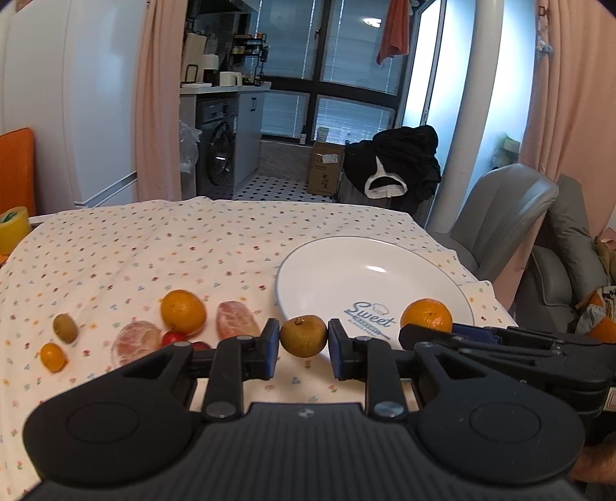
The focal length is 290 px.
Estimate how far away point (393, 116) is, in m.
2.391
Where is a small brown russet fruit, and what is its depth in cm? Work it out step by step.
Pixel: (303, 335)
Edge pixels: (300, 316), (307, 358)
Apparent size = sqrt((307 - 300)^2 + (358 - 316)^2) = 43 px
Real size ≈ 2.1 cm
Depth = focal length * real size / apparent size = 290 * 2.1 / 43 = 14.2 cm
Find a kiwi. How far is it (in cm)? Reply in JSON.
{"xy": [64, 328], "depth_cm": 19.1}
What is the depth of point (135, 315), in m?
0.248
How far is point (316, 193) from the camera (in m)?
2.513
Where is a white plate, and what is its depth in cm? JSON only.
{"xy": [347, 270], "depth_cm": 33.7}
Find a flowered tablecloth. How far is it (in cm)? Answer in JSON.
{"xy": [154, 247], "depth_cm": 33.4}
